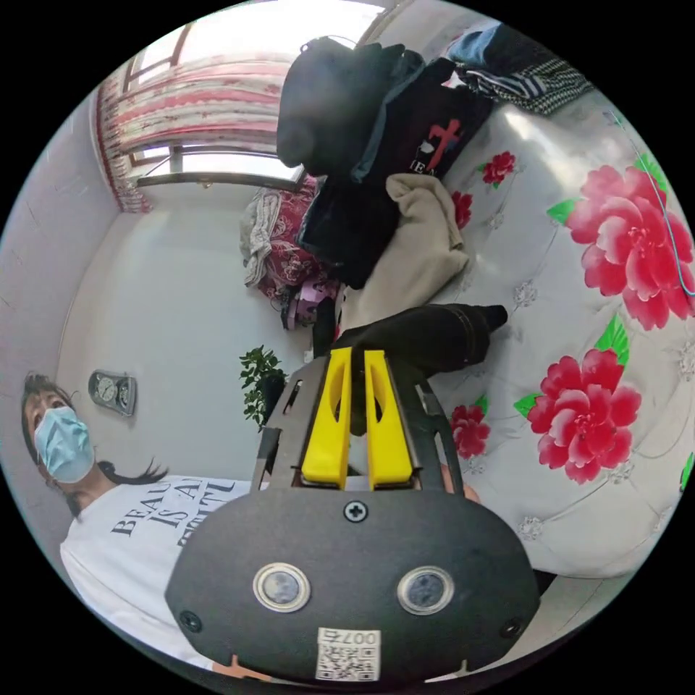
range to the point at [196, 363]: 1.11 meters
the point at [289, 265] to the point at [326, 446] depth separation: 0.93 meters
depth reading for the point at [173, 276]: 1.10 meters
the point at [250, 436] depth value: 1.16 meters
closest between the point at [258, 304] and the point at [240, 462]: the point at [240, 462]
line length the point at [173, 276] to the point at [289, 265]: 0.99 meters
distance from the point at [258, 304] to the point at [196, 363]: 0.57 meters
